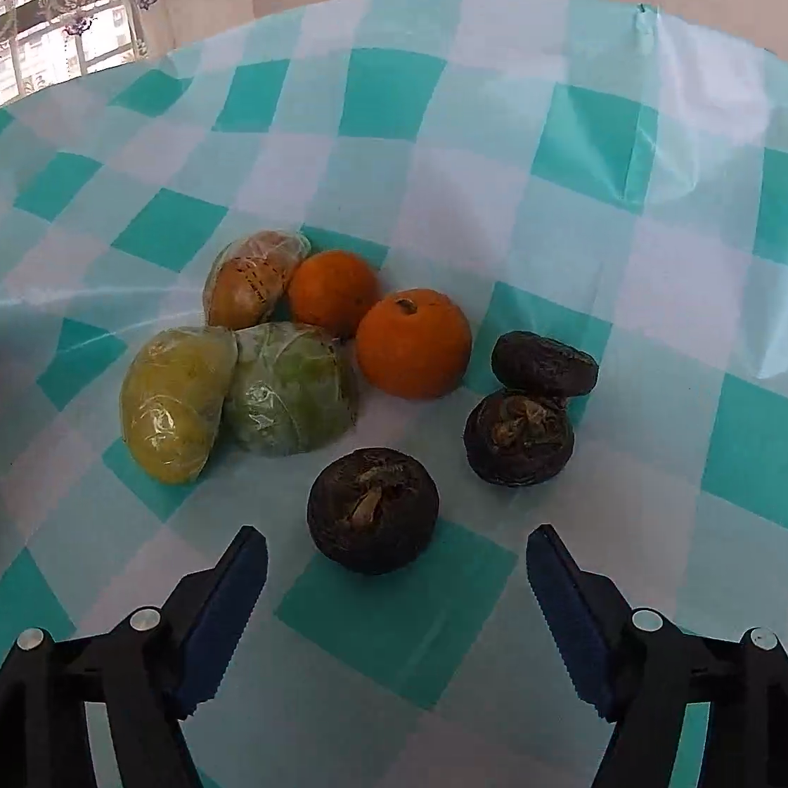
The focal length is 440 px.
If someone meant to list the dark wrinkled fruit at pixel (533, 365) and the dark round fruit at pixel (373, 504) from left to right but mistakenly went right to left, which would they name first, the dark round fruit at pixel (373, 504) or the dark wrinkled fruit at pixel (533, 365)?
The dark wrinkled fruit
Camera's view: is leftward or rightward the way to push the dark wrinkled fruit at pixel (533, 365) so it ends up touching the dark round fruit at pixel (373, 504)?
Leftward
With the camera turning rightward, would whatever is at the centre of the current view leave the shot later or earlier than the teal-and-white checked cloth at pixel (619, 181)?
Earlier
